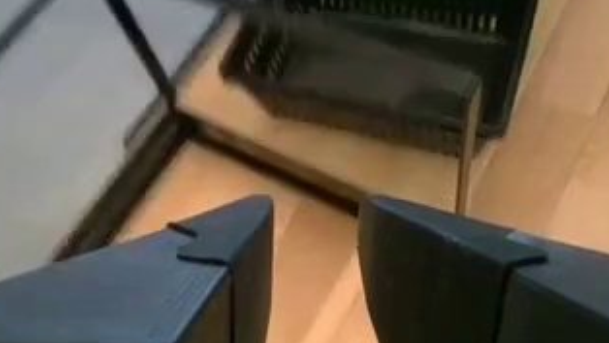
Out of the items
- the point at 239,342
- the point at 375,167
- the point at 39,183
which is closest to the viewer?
the point at 239,342

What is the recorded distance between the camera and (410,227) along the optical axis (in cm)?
8.5

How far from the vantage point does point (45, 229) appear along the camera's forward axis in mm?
1320

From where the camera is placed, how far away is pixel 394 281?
0.300ft

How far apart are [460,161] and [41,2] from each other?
1.657m

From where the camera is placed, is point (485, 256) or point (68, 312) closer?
point (68, 312)

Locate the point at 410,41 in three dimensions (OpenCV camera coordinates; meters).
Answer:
(0.068, -0.086, 0.412)

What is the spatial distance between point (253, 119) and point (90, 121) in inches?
45.79

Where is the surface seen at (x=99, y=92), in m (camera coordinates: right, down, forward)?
(-0.503, -0.195, 1.494)

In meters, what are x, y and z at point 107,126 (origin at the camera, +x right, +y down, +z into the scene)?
(-0.462, -0.105, 1.434)

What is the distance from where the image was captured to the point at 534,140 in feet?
1.319

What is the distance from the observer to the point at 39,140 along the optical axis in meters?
1.447

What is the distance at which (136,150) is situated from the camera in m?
0.419

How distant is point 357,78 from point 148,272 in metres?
0.338

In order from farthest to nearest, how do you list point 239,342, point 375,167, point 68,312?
point 375,167
point 239,342
point 68,312

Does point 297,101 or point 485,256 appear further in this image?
point 297,101

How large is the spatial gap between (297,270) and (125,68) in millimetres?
1256

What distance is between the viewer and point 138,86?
58.34 inches

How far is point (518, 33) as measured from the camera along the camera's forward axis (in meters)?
0.385

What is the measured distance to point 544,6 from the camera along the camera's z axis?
406 mm

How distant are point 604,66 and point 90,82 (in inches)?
52.11

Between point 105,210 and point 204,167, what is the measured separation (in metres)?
0.071

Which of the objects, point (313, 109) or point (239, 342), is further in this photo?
point (313, 109)
